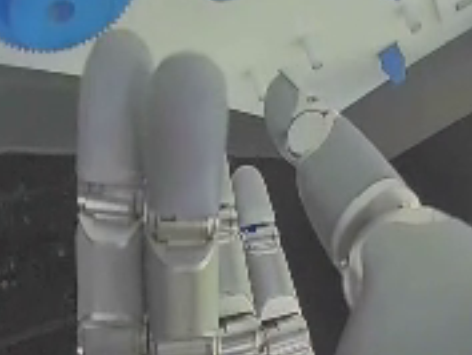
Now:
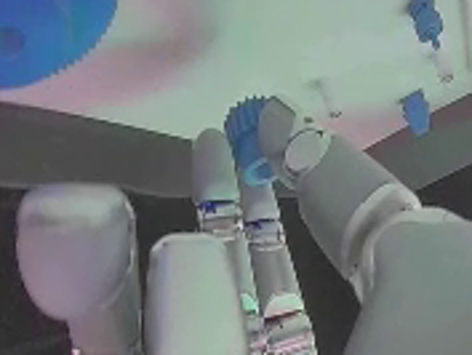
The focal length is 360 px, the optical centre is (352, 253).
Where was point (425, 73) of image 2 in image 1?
[397, 26]
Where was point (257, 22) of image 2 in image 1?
out of view
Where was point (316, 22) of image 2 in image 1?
out of view
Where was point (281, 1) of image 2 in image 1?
out of view
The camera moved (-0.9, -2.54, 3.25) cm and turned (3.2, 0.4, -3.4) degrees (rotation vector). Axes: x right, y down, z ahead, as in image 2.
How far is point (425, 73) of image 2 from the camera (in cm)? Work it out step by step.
Match in image 1: (397, 26)
Lens distortion: too large to triangulate
Estimated depth ≈ 24.2 cm
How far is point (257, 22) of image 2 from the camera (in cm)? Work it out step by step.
Match in image 1: out of view, so can't triangulate
Estimated depth ≈ 13.3 cm
